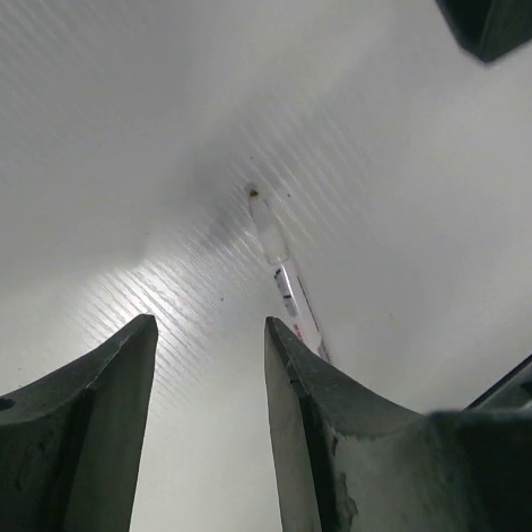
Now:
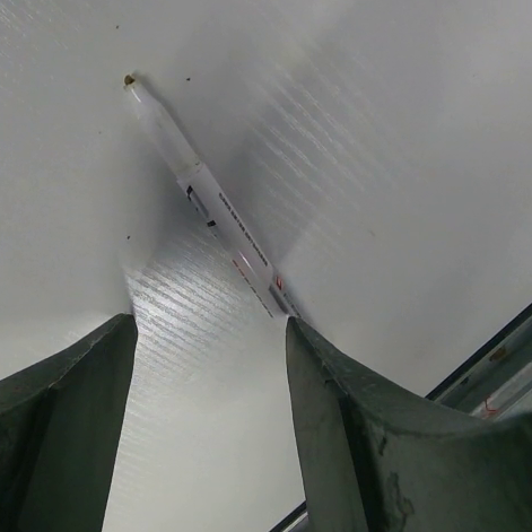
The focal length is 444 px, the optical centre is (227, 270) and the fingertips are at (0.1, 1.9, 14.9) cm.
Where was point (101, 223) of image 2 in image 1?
[207, 287]
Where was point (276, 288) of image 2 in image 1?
[321, 348]
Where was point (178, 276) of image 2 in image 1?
[252, 332]
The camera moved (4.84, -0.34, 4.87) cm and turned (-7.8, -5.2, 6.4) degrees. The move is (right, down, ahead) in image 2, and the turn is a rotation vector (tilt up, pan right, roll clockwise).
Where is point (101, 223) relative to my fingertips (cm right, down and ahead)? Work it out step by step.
Same point in image 1: (207, 287)
Lens distortion: small
Corrected for the turn = (207, 287) rotated by (7.8, 5.2, -6.4) degrees = (246, 226)
Parallax in x = 246 - 101 = 145 px
Pixels from centre = 246 - 227 = 19 px
Depth = (focal length × move right - pixels from centre × move ahead) / parallax = (444 × 4.84 - 19 × 4.87) / 145 = (2148.96 - 92.53) / 145 = 2056.43 / 145 = 14.2 cm
Right of the camera = (x - centre x) × depth / focal length = (101 - 227) × 14.2 / 444 = -4.0 cm
Down from the camera = (y - centre y) × depth / focal length = (223 - 270) × 14.2 / 444 = -1.5 cm
From the fingertips = (right, down, depth) - fingertips = (-4.0, -1.5, 14.2) - (0.1, 1.9, 14.9) = (-4.1, -3.4, -0.7) cm
Is that point where the fingertips would close? no
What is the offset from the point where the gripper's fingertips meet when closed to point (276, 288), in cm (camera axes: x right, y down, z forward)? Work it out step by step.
Same point in image 1: (321, 348)
Lens distortion: small
Corrected for the turn = (321, 348) rotated by (7.8, 5.2, -6.4) degrees = (367, 275)
Parallax in x = 367 - 276 = 91 px
Pixels from centre = 367 - 227 = 140 px
Depth = (focal length × move right - pixels from centre × move ahead) / parallax = (444 × 4.84 - 140 × 4.87) / 91 = (2148.96 - 681.8) / 91 = 1467.16 / 91 = 16.1 cm
Right of the camera = (x - centre x) × depth / focal length = (276 - 227) × 16.1 / 444 = 1.8 cm
Down from the camera = (y - centre y) × depth / focal length = (288 - 270) × 16.1 / 444 = 0.7 cm
From the fingertips = (right, down, depth) - fingertips = (1.8, 0.7, 16.1) - (0.1, 1.9, 14.9) = (1.7, -1.2, 1.2) cm
Is that point where the fingertips would close? no
